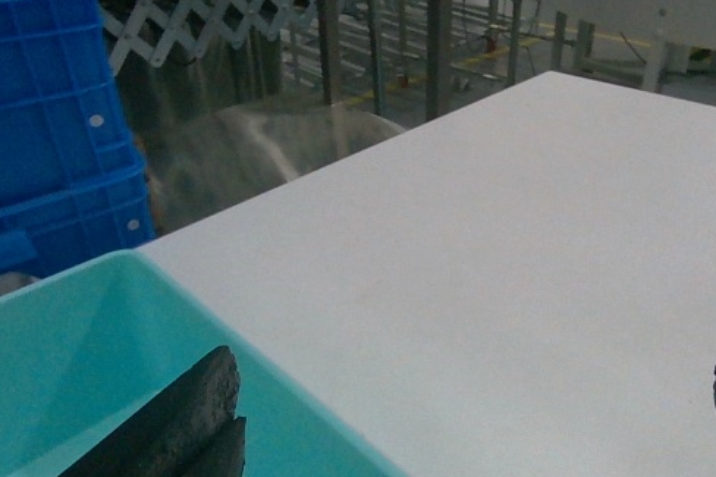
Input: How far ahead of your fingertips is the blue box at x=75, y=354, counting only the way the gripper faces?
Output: 18.4cm
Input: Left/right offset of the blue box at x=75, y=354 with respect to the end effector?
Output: left 21.2cm
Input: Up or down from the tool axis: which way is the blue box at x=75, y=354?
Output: down
